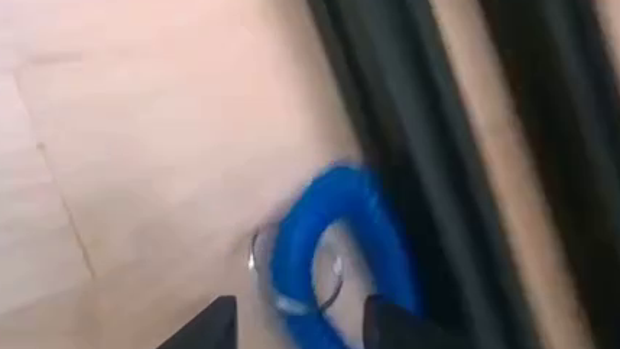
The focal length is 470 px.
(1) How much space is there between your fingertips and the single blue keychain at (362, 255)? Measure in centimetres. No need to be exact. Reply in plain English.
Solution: I'd put it at 2 cm.
